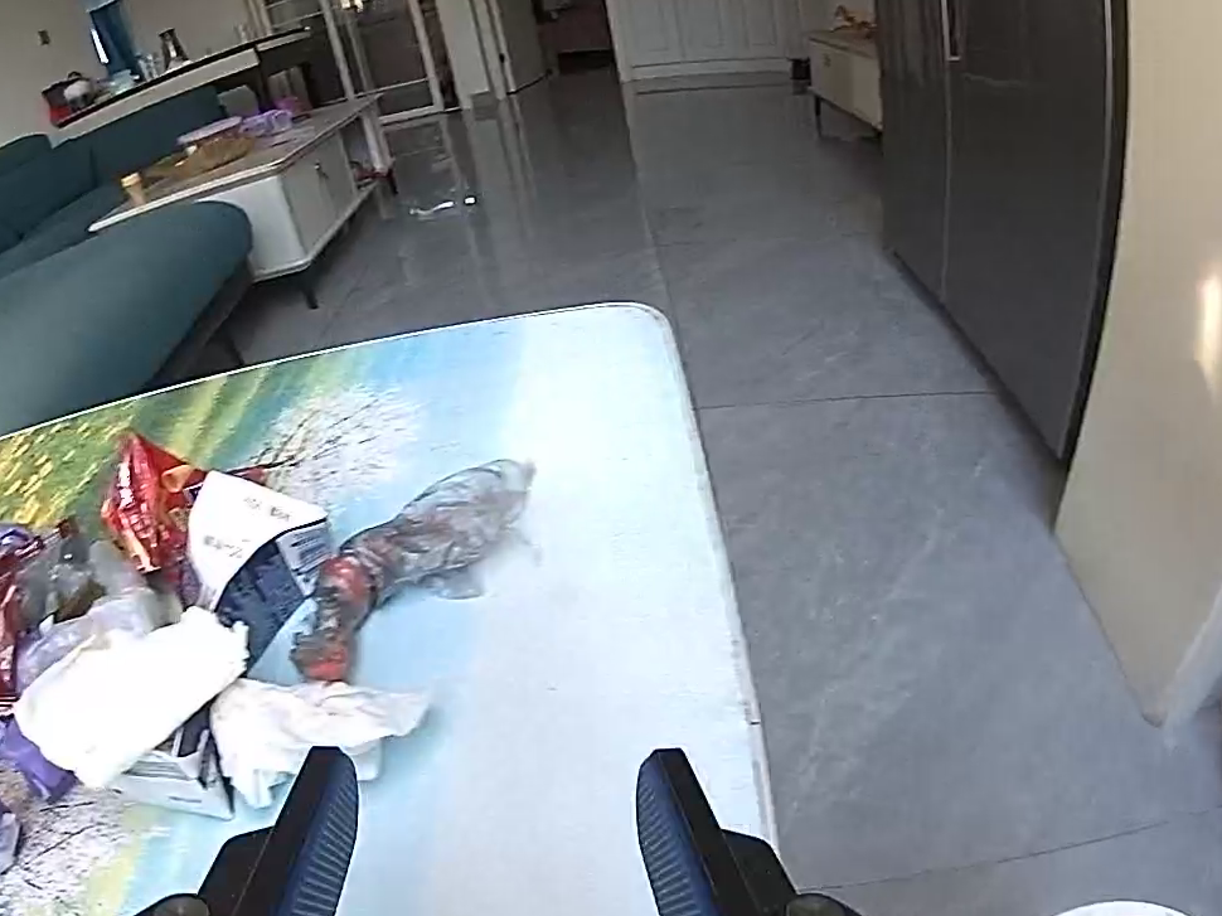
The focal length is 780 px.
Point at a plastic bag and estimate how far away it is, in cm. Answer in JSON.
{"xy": [462, 510], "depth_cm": 29.0}
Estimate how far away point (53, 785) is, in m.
0.246
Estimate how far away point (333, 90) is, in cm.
419.9
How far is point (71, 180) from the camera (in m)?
2.552
